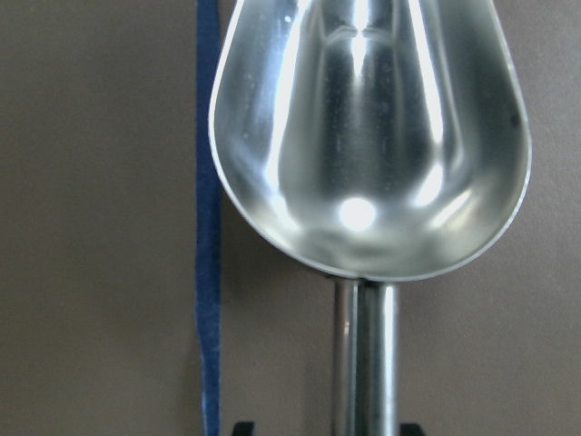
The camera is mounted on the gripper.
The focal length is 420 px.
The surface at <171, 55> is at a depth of 169 mm.
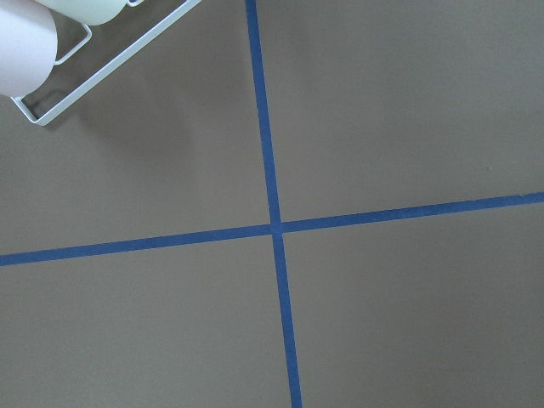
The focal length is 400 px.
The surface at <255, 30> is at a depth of 364 mm.
